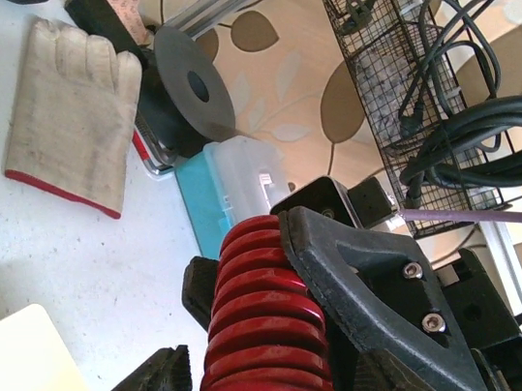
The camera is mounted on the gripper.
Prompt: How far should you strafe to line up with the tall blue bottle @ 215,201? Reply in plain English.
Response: I don't see a tall blue bottle.

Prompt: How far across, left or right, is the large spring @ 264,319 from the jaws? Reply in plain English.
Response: For the large spring @ 264,319: 0.3 cm left.

